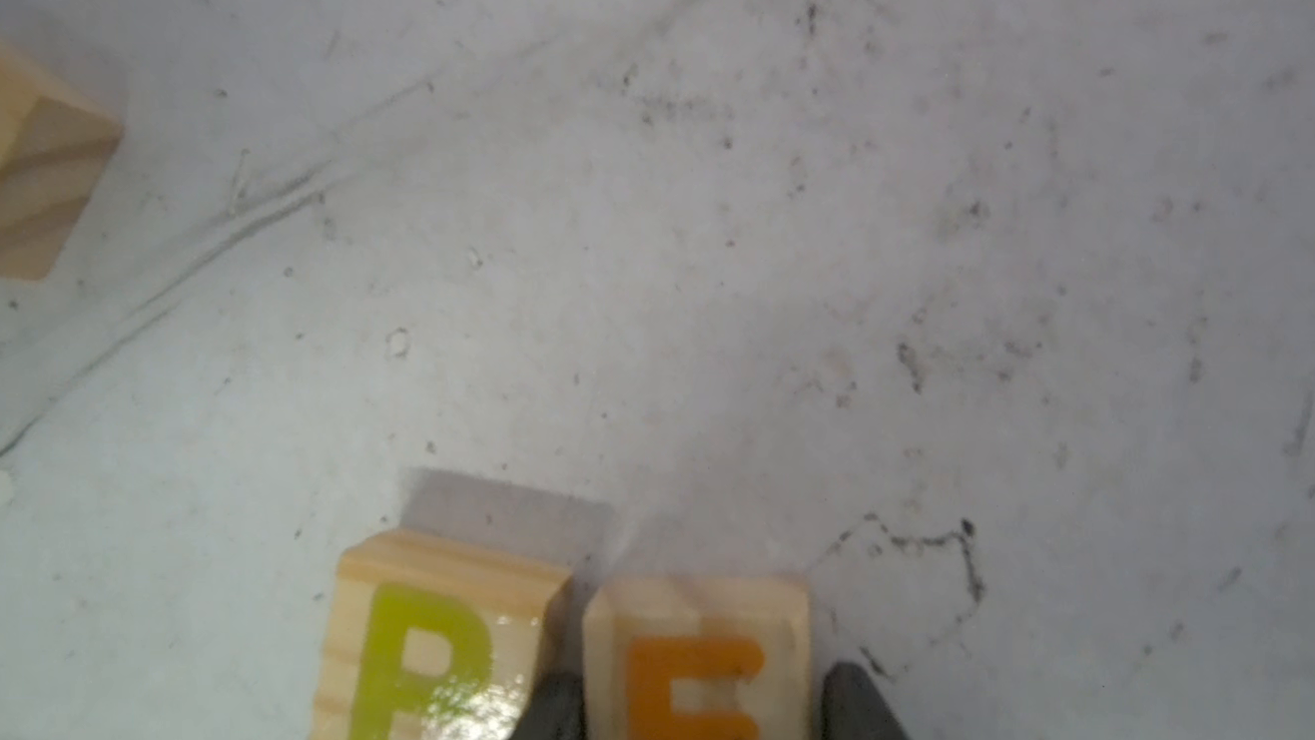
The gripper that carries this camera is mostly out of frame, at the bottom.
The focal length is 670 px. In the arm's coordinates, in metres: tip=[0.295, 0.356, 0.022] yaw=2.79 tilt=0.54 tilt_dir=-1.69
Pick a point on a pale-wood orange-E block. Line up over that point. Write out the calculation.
Pale-wood orange-E block: pixel (701, 736)
Where the gripper would land: (701, 709)
Offset right in the image ≈ 0.002 m
Offset up in the image ≈ 0.002 m
Image right, in the arm's axes = (cos(yaw), sin(yaw)) = (cos(2.79), sin(2.79)) = (-0.939, 0.344)
Image up, in the arm's axes = (-sin(yaw), cos(yaw)) = (-0.344, -0.939)
Move = offset right * image right + offset up * image up = 0.002 * (-0.939, 0.344) + 0.002 * (-0.344, -0.939) = (-0.003, -0.001) m
Goal = tip + move = (0.295, 0.356) + (-0.003, -0.001) = (0.292, 0.355) m
Distance to move = sqrt((-0.003)^2 + (-0.001)^2) = 0.003 m
Lined up before the move (within 0.02 m)? 0.003 < 0.02, so yes
